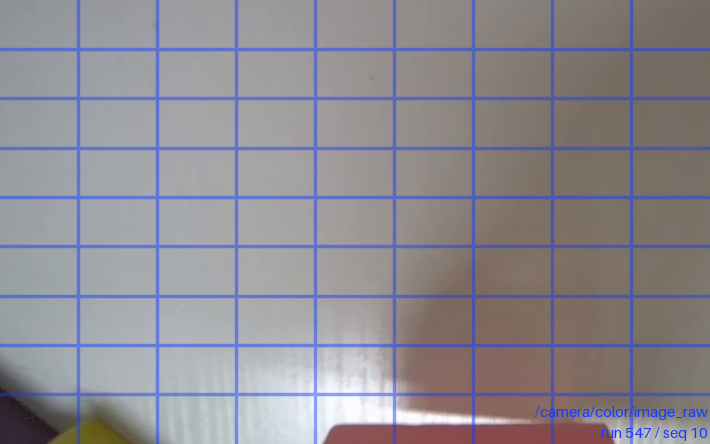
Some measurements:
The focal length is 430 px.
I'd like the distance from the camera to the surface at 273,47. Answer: Approx. 11.3cm.
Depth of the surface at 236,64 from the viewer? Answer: Approx. 11.6cm.
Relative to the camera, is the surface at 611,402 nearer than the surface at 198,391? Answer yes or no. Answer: Yes.
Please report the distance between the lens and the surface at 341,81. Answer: Approx. 10.9cm.
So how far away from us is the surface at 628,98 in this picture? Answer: Approx. 9.0cm.
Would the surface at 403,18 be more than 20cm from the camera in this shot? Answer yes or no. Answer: No.
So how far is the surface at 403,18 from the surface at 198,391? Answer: Approx. 10.9cm.
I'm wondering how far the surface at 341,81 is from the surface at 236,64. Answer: Approx. 2.6cm.
